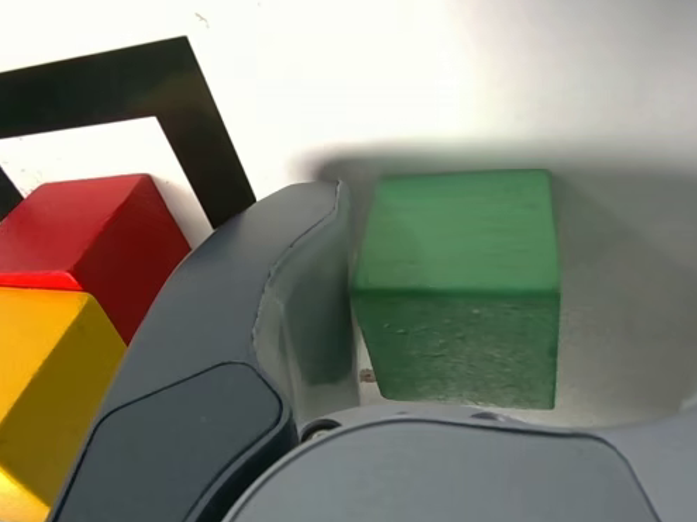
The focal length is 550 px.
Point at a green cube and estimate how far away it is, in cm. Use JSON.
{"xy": [456, 272], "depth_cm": 10.8}
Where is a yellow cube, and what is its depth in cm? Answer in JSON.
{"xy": [3, 377], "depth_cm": 11.2}
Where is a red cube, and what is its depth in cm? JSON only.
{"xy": [103, 237], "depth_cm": 13.6}
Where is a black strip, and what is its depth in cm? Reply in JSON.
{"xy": [147, 80], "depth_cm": 13.4}
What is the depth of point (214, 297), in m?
0.087
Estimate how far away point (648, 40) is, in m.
0.103
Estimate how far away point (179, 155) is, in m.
0.147
